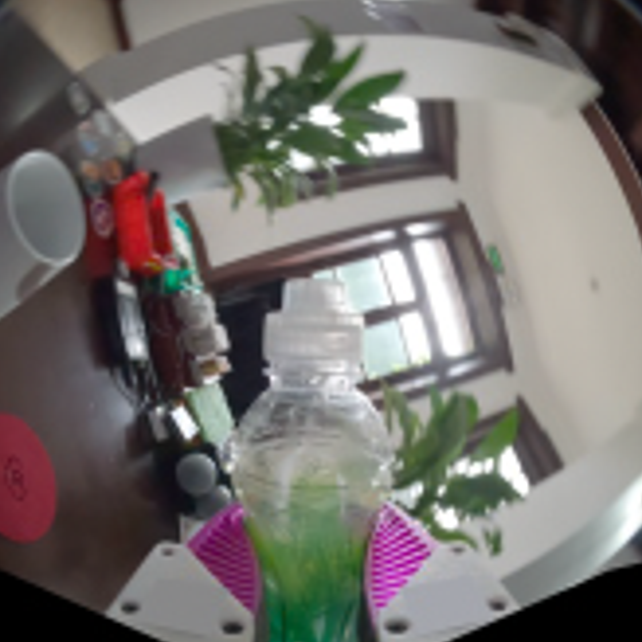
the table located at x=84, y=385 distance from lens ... 0.26 m
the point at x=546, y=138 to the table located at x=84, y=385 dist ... 3.13 m
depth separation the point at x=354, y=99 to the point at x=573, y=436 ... 2.08 m
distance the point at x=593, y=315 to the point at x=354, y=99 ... 2.75 m
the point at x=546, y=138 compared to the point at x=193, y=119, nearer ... The point at x=193, y=119
